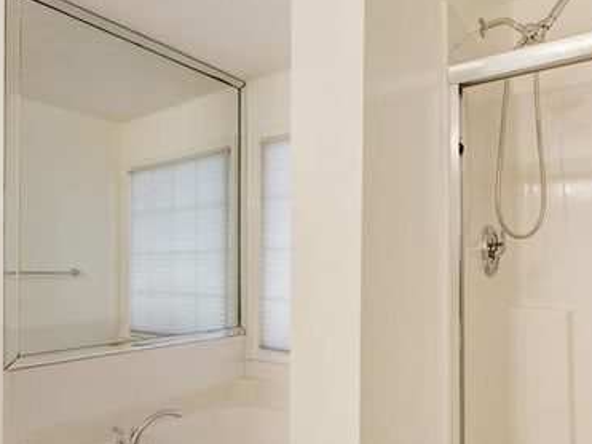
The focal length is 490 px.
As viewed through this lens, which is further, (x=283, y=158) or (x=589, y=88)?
(x=283, y=158)

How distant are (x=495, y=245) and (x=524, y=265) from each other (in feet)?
1.28

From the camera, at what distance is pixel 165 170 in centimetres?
291

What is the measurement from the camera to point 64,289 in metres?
2.40

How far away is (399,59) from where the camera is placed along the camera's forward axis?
1106 mm

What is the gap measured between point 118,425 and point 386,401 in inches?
72.7

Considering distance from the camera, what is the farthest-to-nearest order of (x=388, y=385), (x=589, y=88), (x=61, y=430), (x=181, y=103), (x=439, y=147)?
1. (x=181, y=103)
2. (x=61, y=430)
3. (x=589, y=88)
4. (x=439, y=147)
5. (x=388, y=385)

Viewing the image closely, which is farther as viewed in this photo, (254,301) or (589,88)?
(254,301)

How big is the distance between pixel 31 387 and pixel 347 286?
71.1 inches

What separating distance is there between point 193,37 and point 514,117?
5.62 feet

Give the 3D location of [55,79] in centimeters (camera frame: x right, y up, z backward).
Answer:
(-109, 65, -246)

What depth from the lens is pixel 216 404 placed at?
9.44ft

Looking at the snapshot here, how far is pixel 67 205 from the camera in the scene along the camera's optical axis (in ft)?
8.11

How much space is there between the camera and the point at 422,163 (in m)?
1.20

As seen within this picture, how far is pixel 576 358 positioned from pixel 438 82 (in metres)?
1.23

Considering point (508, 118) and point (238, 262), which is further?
point (238, 262)

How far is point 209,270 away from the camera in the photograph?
302cm

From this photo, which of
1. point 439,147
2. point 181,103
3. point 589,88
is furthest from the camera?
point 181,103

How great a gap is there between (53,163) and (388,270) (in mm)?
1937

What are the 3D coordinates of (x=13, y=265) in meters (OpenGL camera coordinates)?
(-1.16, -0.19, -2.21)

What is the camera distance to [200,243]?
3003 mm

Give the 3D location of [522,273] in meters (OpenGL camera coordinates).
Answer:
(0.93, -0.21, -1.88)

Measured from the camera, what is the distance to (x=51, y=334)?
231 cm
